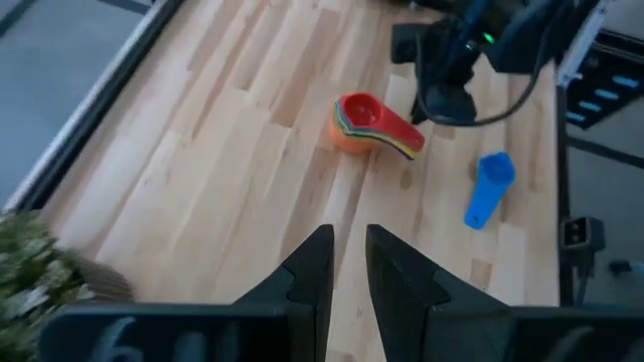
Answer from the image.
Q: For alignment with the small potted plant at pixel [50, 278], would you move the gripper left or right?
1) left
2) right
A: 1
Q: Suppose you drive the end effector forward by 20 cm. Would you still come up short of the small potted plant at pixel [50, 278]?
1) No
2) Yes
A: 1
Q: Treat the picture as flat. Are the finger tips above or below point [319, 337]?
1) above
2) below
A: 1
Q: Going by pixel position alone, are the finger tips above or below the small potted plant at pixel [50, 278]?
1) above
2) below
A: 1
